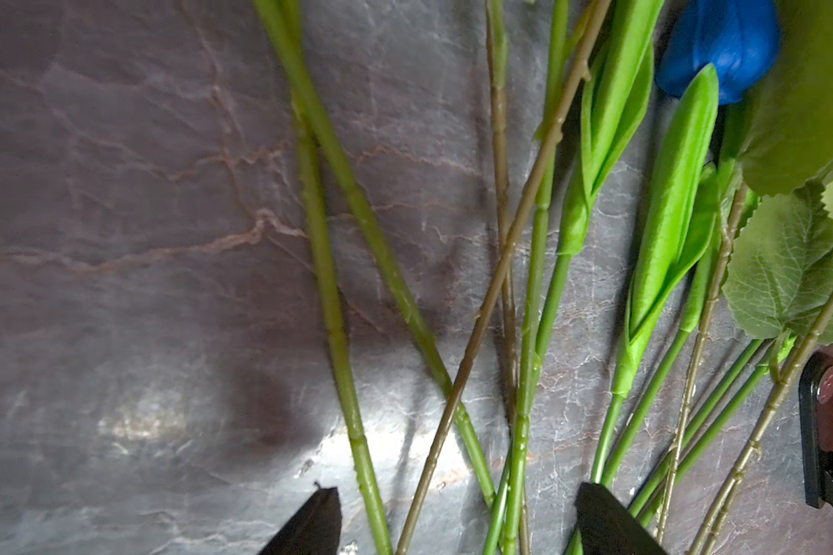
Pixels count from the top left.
The gripper is lined up with the stem @ (578, 69) once it moves 0.034 metres to the right and 0.100 metres up.
